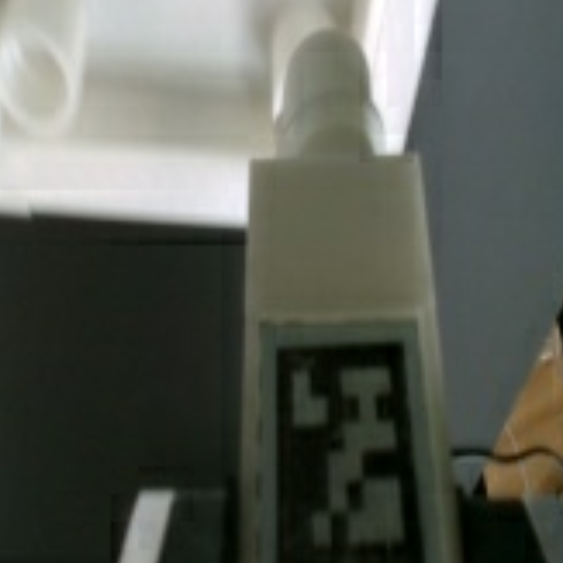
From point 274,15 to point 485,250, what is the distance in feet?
0.54

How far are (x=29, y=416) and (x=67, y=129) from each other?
0.19 meters

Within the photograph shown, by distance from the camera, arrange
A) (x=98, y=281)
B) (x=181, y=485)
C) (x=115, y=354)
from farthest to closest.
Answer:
(x=181, y=485)
(x=115, y=354)
(x=98, y=281)

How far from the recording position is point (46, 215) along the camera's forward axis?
30.3cm

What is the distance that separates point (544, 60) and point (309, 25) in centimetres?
12.3

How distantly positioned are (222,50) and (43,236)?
0.420 feet

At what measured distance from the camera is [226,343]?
0.36 meters

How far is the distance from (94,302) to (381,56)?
201 millimetres

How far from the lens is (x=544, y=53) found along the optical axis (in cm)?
26.5

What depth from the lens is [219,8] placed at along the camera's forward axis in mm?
242

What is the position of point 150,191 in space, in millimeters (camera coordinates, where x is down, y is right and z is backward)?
(-24, -61, -257)

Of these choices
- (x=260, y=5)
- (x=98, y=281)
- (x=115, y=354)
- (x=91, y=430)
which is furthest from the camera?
(x=91, y=430)

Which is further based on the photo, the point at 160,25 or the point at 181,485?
the point at 181,485

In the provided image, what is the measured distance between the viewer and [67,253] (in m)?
0.32

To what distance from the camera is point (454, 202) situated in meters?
0.31

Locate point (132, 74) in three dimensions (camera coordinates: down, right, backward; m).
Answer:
(-0.055, -0.069, -0.257)

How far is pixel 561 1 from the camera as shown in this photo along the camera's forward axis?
251 mm

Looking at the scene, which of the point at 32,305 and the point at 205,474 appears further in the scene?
the point at 205,474

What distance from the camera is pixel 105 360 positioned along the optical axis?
36.6cm

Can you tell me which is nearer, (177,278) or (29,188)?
(29,188)

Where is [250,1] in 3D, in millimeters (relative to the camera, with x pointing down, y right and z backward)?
(-70, -14, -241)

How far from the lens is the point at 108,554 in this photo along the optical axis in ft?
1.63

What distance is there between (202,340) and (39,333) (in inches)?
3.89
